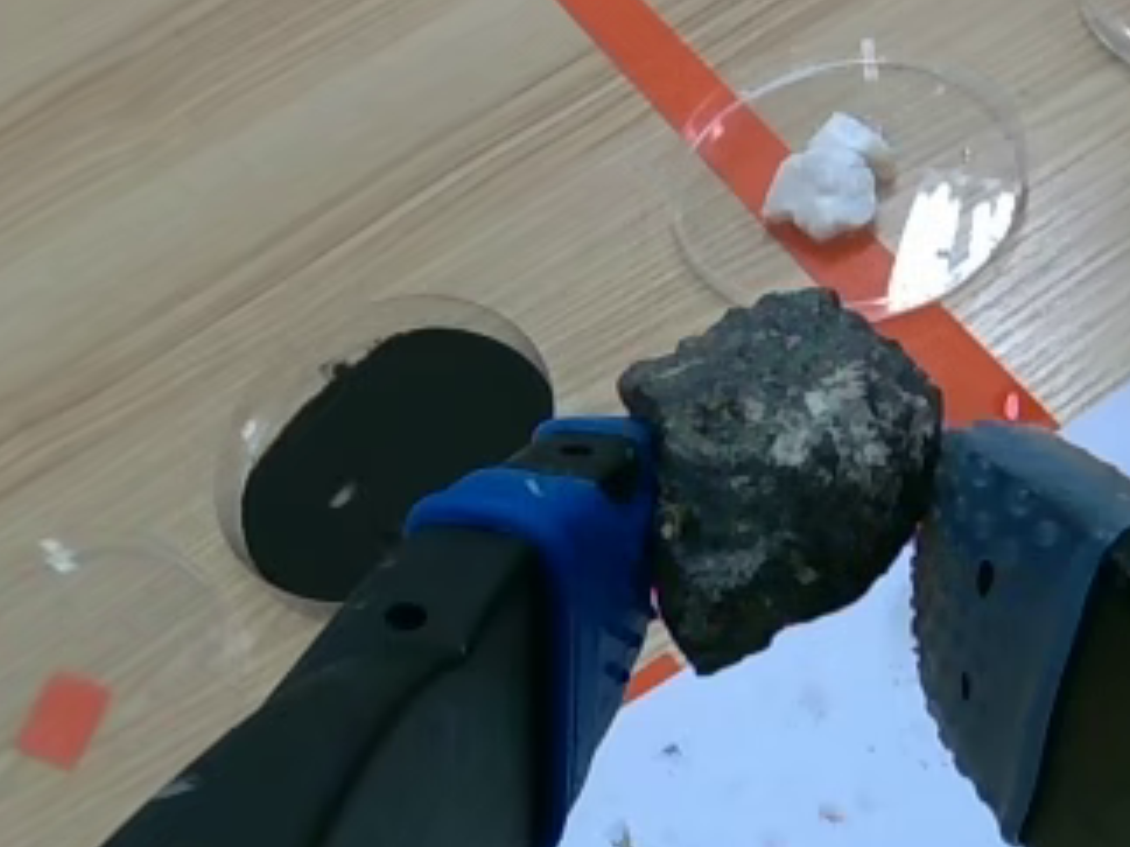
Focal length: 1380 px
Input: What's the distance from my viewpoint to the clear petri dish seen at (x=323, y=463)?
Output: 14.0 inches
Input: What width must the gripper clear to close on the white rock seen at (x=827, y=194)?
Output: 1.1 inches
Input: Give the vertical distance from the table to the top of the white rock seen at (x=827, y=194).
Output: 0.6 inches
